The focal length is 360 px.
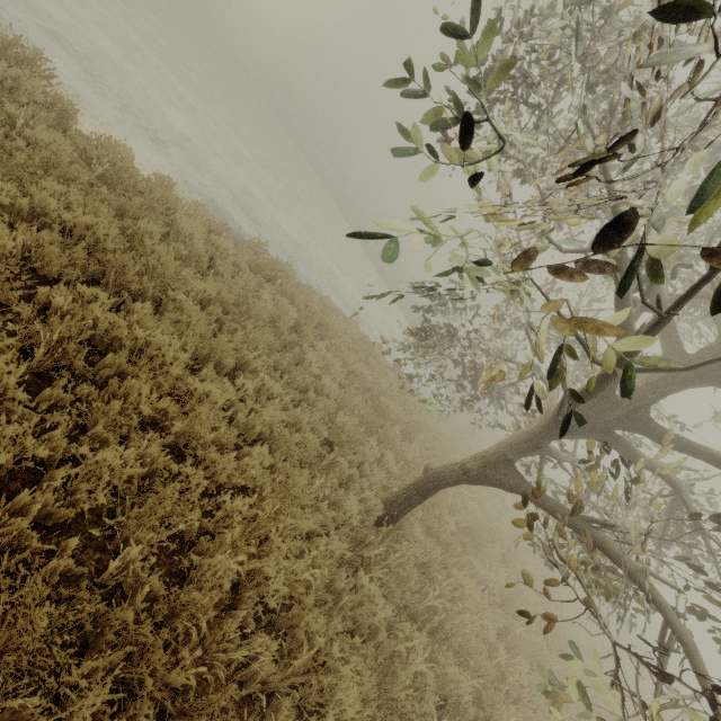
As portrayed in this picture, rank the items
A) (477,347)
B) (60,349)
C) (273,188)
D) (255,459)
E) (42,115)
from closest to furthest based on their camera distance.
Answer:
(60,349) → (255,459) → (42,115) → (477,347) → (273,188)

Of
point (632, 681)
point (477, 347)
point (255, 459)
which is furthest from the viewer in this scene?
point (632, 681)

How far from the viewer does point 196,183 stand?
10.3m

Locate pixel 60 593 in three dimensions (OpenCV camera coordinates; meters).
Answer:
(-2.20, 1.70, 2.64)

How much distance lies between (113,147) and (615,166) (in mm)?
9733

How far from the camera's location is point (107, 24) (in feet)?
47.1

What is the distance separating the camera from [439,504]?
841 cm

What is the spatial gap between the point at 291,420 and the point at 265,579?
2.46 m

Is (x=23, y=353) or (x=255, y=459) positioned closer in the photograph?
(x=23, y=353)

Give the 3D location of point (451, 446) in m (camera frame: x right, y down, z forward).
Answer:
(3.14, 2.98, 12.48)

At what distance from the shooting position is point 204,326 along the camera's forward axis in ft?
18.1

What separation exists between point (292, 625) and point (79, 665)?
6.47 ft

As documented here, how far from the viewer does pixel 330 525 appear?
5.17 metres

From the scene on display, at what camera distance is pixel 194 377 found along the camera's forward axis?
4781 mm

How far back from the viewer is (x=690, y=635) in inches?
142

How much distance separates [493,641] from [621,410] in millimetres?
5431

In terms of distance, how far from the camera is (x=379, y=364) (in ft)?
41.8

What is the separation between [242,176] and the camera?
52.7 ft

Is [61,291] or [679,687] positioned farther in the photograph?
[679,687]

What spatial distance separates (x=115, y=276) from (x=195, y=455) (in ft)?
8.44

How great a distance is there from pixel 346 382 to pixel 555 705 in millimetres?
6664

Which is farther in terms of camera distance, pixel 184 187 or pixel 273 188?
pixel 273 188
